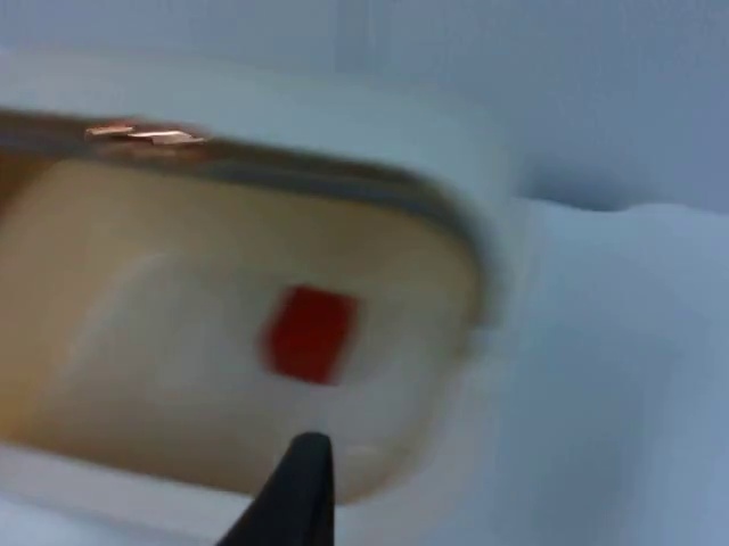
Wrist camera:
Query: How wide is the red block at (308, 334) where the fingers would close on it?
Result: 5.2 cm.
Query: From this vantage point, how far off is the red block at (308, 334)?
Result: 47.4 cm.
